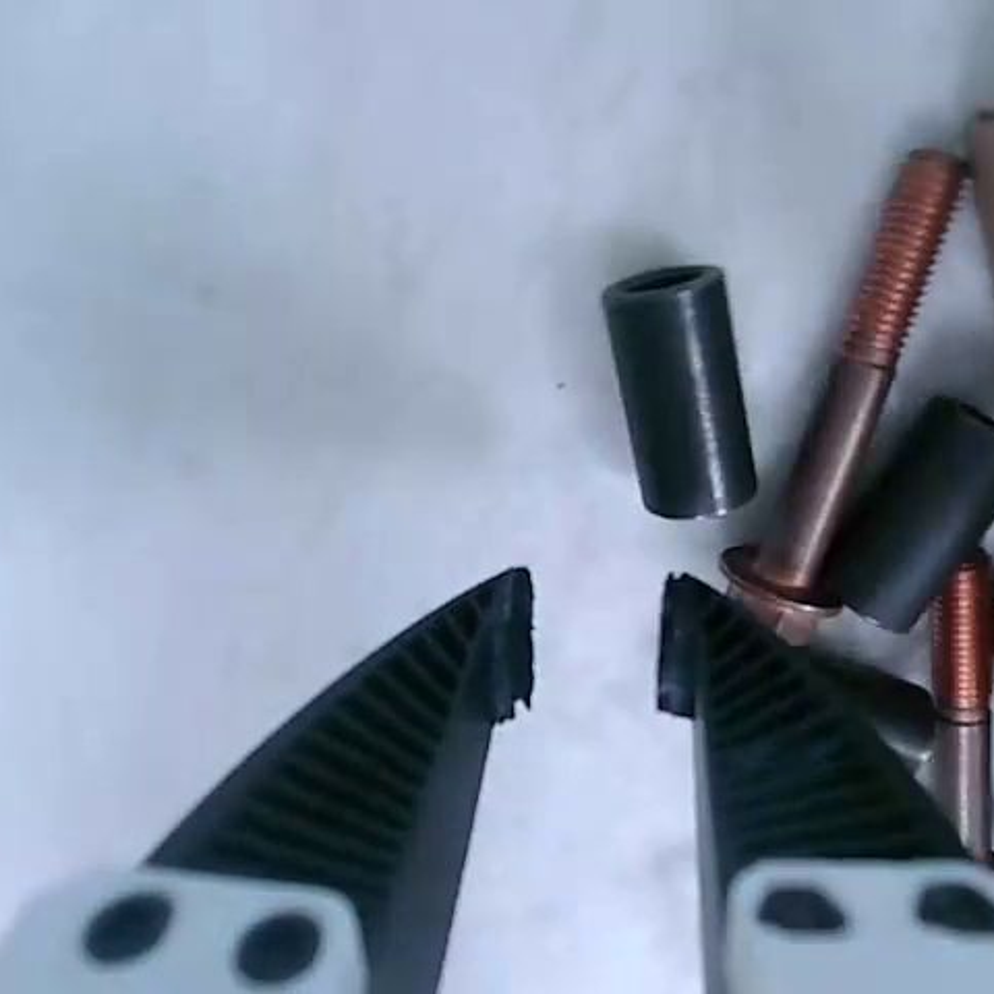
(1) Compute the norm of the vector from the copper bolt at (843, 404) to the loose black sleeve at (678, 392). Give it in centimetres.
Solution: 2.8
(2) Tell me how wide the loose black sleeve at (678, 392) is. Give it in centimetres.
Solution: 1.7
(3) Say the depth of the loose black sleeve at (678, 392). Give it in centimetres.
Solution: 13.5
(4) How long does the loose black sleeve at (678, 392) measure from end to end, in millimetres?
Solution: 37
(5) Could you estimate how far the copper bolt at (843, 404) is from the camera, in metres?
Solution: 0.144
